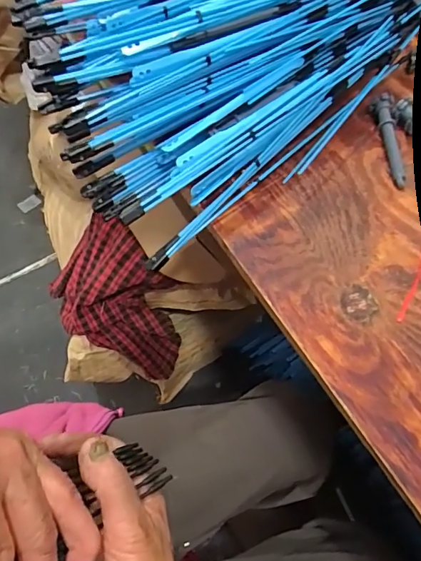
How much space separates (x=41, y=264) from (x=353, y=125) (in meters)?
1.030

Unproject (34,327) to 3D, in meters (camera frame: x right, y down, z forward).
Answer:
(-0.457, 0.123, 1.162)

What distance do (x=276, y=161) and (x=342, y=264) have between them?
108mm

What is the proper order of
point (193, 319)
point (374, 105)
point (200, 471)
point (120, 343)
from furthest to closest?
1. point (193, 319)
2. point (120, 343)
3. point (200, 471)
4. point (374, 105)

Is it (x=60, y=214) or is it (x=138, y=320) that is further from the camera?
(x=60, y=214)

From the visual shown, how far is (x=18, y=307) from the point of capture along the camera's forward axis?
1.183m

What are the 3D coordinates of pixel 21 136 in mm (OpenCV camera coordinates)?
(-607, -461, 1433)

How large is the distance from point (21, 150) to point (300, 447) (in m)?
1.307

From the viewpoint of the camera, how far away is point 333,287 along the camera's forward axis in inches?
13.65

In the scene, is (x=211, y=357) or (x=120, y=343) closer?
(x=120, y=343)

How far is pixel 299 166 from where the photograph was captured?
0.399 metres

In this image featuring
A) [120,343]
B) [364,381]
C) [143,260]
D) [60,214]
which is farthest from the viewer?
[60,214]

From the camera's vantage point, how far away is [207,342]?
0.958m

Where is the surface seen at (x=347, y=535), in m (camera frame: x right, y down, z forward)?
(0.161, 0.299, 0.524)

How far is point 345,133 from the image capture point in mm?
418

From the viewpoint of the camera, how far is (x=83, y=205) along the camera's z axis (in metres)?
1.003

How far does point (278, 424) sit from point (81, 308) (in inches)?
15.38

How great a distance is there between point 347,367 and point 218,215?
0.159m

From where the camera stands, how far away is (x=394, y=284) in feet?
1.142

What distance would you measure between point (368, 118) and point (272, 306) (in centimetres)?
22.1

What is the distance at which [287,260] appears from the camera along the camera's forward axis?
14.09 inches

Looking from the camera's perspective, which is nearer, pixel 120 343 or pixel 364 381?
pixel 364 381

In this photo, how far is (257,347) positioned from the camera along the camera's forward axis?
3.186 ft
